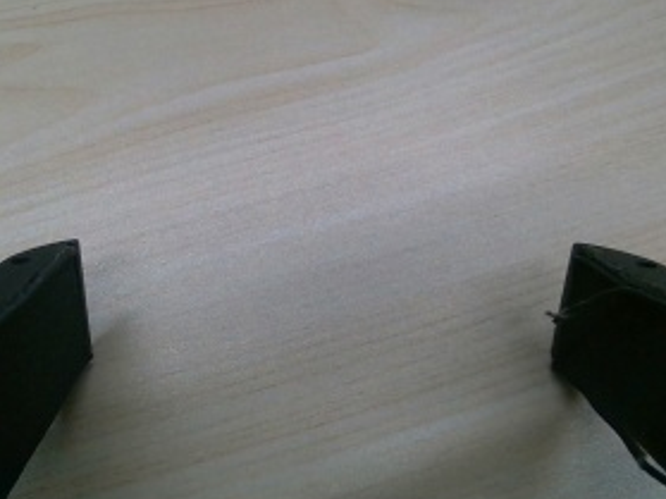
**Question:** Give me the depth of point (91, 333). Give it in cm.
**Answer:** Approx. 10.0 centimetres

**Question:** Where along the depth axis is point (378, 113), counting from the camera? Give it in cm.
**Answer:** Approx. 12.9 centimetres

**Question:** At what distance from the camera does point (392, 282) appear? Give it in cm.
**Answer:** Approx. 11.0 centimetres

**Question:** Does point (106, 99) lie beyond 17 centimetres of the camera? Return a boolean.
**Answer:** False

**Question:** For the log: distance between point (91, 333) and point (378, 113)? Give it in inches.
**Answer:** Approx. 3.3 inches

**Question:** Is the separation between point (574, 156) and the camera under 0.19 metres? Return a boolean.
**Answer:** True

